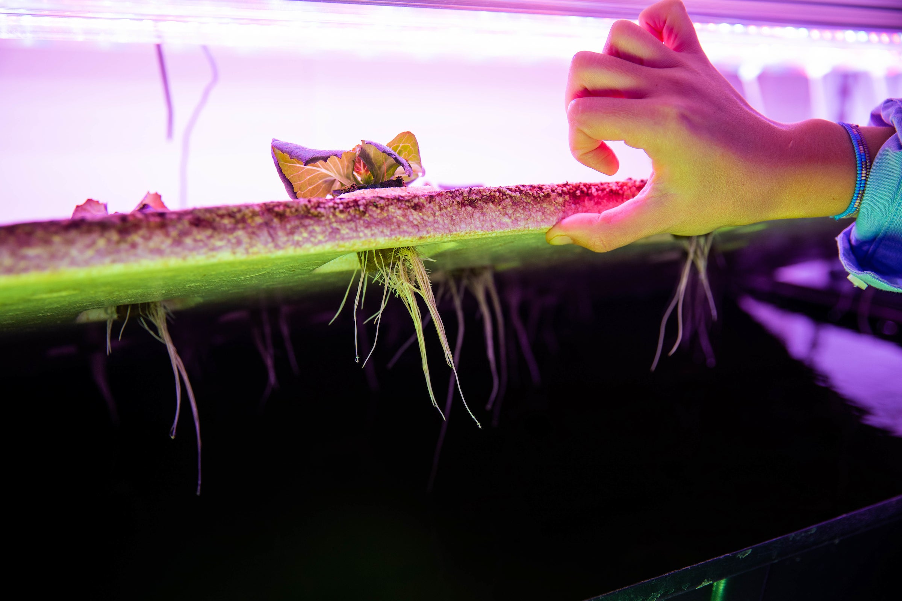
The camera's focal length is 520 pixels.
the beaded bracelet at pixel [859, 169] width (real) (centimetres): 0.9
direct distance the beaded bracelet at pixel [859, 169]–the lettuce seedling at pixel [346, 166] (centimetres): 30.5
